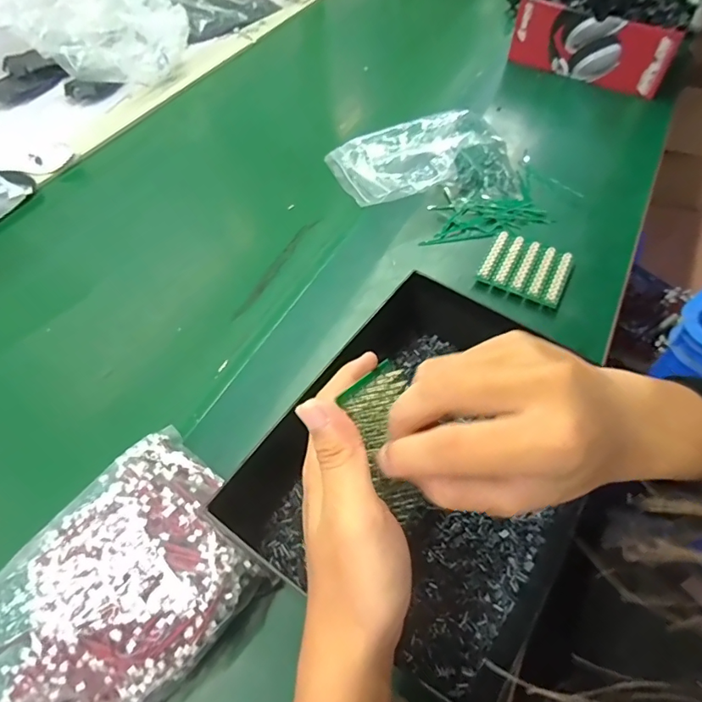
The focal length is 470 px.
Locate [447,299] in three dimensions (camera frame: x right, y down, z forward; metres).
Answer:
(0.076, -0.040, 0.369)

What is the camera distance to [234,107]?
88.6cm

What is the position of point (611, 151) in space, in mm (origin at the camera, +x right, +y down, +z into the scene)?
(405, -309, 720)

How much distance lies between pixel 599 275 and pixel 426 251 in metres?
0.195

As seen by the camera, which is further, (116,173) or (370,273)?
(116,173)

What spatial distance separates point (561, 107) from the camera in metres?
0.754

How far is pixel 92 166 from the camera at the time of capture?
706 millimetres

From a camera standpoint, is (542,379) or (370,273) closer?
(542,379)

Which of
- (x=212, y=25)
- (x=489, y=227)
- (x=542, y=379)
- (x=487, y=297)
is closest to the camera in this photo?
(x=542, y=379)

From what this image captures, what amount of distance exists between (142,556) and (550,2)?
885 mm

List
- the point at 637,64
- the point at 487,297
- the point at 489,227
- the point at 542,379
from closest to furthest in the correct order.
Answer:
the point at 542,379, the point at 487,297, the point at 489,227, the point at 637,64

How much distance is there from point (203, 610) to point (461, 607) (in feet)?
0.510

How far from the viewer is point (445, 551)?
29.2 centimetres

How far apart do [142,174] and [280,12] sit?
0.440 m

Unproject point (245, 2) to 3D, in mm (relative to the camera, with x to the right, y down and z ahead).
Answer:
(-190, -634, 892)

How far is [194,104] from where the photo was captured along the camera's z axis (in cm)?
85.1

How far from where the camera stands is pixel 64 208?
2.087 ft

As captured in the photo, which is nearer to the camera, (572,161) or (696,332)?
(696,332)

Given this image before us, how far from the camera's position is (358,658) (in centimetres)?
18.3

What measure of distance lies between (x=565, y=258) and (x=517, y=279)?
0.063 m

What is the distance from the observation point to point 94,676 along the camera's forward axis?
0.284 metres

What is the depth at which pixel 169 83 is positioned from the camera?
2.615 ft

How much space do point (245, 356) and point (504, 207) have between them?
1.161ft
